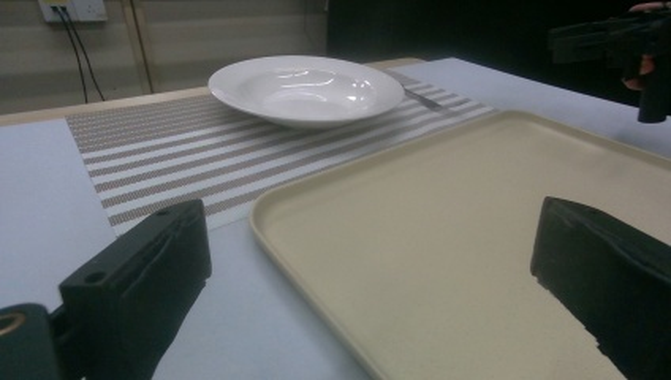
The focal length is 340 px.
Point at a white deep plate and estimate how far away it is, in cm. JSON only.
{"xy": [301, 91], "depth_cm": 43.8}
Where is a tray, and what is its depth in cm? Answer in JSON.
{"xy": [398, 235], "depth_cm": 23.2}
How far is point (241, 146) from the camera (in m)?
0.323
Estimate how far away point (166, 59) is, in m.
1.378
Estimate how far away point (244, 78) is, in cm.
40.8
